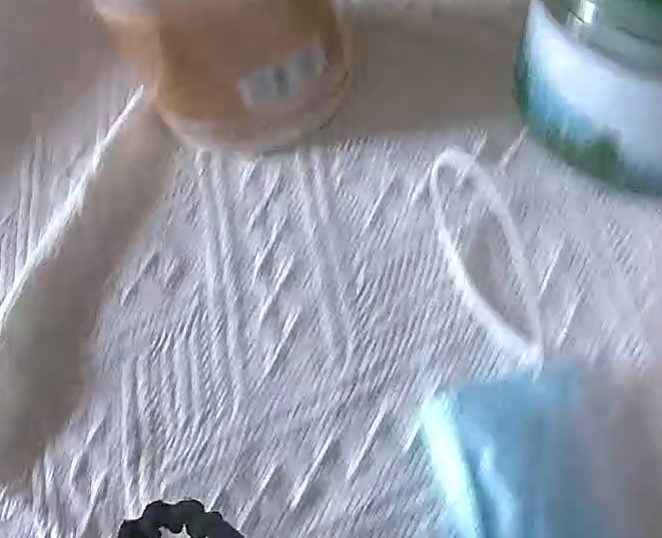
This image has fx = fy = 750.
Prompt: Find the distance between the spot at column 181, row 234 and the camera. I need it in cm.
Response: 24.3 cm

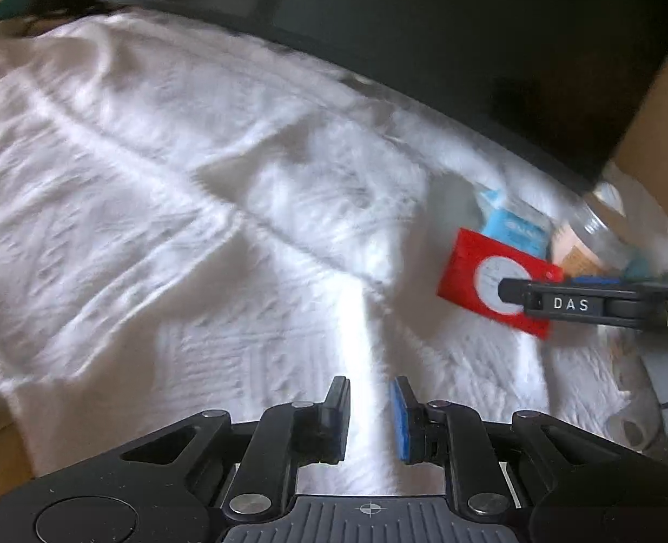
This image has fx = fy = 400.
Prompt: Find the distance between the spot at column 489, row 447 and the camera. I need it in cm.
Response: 7.4 cm

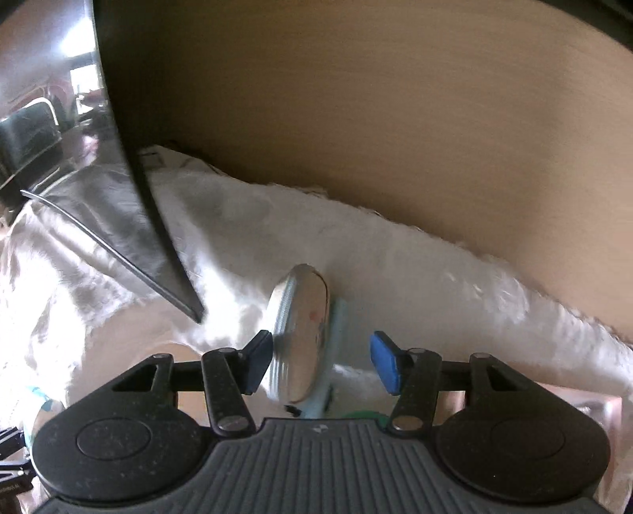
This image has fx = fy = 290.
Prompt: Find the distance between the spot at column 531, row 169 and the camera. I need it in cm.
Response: 14.1 cm

